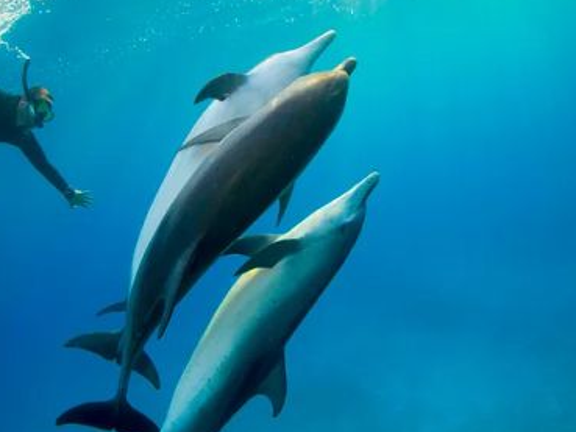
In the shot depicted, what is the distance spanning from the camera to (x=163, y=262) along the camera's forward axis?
2.66 m

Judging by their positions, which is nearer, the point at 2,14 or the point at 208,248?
the point at 208,248

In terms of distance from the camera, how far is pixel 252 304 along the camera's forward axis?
3.38 m

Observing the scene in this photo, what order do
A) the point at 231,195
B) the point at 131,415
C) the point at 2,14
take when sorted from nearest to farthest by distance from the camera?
the point at 231,195
the point at 131,415
the point at 2,14

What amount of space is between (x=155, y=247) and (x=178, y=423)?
3.81 ft

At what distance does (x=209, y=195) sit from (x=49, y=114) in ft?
10.3

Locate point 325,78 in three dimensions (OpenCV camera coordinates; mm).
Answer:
(160, -598, 2737)

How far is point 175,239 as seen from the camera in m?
2.63

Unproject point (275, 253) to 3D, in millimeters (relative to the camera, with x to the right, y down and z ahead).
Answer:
(-68, 193, 3223)

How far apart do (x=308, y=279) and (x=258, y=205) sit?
886 mm

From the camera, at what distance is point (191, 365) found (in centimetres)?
343

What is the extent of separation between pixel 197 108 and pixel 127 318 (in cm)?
4949

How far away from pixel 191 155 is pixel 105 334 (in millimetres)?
1184

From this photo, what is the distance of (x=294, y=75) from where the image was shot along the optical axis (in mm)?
3444

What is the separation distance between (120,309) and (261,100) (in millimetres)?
1381

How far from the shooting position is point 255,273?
3478 millimetres

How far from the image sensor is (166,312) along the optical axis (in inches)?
104

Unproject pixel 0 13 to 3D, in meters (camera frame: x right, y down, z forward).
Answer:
(-9.08, -6.40, 19.21)

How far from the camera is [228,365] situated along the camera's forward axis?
3328mm

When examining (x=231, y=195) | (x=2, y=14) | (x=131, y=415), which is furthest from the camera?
(x=2, y=14)

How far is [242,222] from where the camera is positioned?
2690 millimetres

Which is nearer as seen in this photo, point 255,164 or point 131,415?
point 255,164
